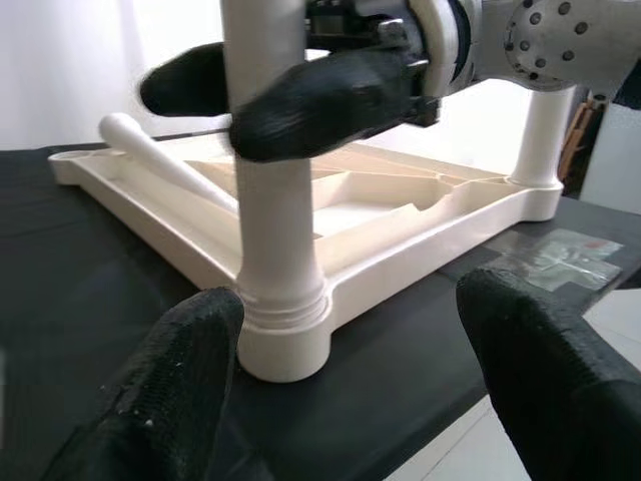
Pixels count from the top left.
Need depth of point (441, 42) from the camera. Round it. approximately 0.18 m
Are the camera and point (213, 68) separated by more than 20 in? no
